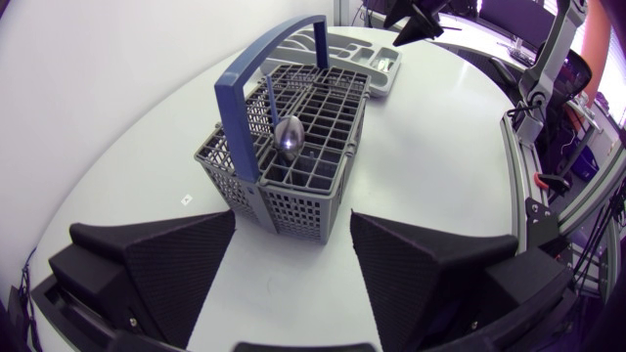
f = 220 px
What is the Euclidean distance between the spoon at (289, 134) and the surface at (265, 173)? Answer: 3.9 centimetres
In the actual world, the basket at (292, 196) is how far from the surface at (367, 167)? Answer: 19.2 centimetres
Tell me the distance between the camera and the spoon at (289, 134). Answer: 18.5 centimetres
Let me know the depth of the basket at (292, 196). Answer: 18.1 centimetres
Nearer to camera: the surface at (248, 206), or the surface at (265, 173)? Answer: the surface at (265, 173)
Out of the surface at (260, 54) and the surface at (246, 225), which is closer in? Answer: the surface at (260, 54)
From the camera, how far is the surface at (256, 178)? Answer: 18.4 centimetres
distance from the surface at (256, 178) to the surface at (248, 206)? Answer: 8.0 centimetres
